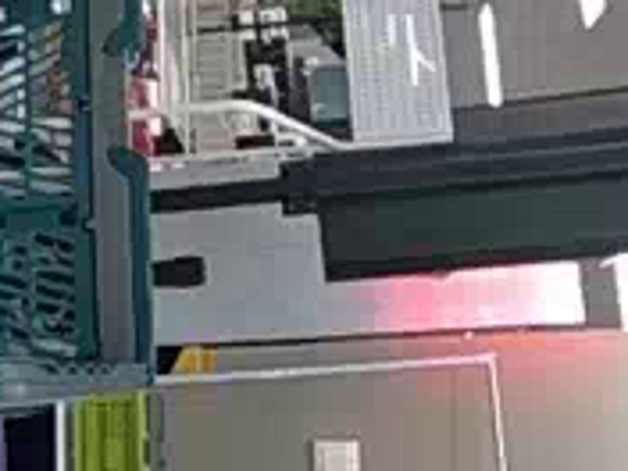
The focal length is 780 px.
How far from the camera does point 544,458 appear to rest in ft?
7.244

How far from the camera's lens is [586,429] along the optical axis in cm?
221.7

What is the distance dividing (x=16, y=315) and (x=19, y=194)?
0.311 feet

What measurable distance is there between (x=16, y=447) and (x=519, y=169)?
137.4 centimetres

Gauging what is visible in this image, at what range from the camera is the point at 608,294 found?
13.097 feet

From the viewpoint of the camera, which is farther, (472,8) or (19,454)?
(472,8)

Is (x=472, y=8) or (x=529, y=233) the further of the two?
(x=472, y=8)

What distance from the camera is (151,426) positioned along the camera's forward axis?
2029mm

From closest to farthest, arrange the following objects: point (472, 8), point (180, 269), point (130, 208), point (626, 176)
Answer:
point (130, 208)
point (626, 176)
point (180, 269)
point (472, 8)

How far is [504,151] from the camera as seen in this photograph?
1.579 metres

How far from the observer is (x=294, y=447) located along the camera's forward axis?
2.231m

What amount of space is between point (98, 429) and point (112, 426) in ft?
0.134

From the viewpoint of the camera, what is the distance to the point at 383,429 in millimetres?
2236

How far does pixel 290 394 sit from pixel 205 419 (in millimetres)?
265

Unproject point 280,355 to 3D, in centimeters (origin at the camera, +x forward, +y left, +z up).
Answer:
(230.8, 10.8, -35.5)

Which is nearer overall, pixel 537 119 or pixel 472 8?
pixel 537 119

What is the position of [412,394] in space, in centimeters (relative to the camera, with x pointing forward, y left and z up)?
(225.4, -26.5, -45.0)

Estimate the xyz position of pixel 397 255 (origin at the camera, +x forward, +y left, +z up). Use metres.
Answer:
(1.663, -0.164, -0.042)

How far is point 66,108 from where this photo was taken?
1.928ft

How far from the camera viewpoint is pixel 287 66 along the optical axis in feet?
30.754

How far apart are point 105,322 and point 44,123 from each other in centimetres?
16.5

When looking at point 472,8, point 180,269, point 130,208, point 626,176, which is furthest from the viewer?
point 472,8

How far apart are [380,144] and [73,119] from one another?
3.586 feet
